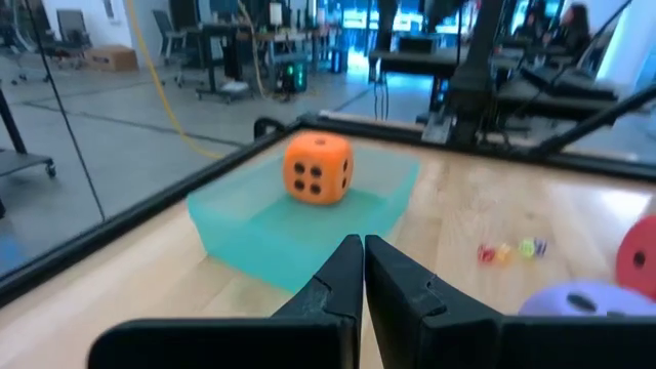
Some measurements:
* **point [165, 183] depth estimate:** 224.6 centimeters
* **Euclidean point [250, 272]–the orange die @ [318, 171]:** 16.5 centimeters
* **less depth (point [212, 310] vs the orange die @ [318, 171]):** point [212, 310]
